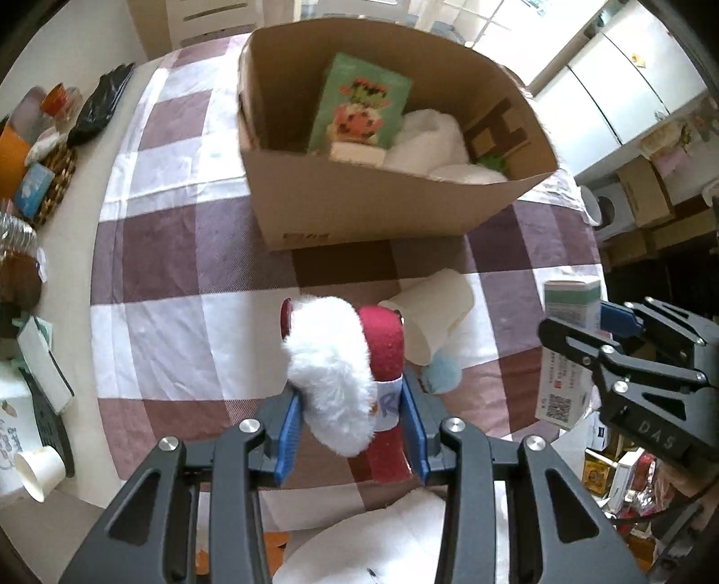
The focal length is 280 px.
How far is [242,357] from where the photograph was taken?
0.245 meters

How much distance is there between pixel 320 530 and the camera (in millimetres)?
220

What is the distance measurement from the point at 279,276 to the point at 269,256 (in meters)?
0.024

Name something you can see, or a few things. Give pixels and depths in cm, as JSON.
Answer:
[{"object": "checked tablecloth", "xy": [179, 279], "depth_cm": 24.3}, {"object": "white paper cup", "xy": [432, 324], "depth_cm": 21.7}, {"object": "pale blue fluffy ball", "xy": [443, 376], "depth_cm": 24.6}, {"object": "open cardboard box", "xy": [369, 202], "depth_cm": 17.8}, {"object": "green carton", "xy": [360, 108], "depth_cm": 20.7}]

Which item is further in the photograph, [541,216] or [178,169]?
[541,216]

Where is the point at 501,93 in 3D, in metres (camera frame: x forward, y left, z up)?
(0.199, -0.144, 0.202)

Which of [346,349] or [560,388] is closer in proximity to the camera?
[346,349]

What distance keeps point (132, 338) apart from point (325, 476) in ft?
0.831

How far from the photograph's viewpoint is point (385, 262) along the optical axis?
11.11 inches

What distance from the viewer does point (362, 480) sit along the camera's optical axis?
24.4 centimetres

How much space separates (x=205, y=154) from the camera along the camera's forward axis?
0.263 meters

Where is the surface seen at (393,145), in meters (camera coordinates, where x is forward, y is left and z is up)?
(0.235, -0.032, 0.140)

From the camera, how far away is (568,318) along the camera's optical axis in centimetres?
17.5

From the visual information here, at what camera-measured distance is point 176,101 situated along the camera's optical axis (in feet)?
0.859

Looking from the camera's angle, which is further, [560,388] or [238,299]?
[238,299]

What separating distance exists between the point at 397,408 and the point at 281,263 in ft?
0.648

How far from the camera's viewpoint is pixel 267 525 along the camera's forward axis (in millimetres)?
213

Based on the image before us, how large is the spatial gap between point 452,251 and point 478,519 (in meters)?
0.285
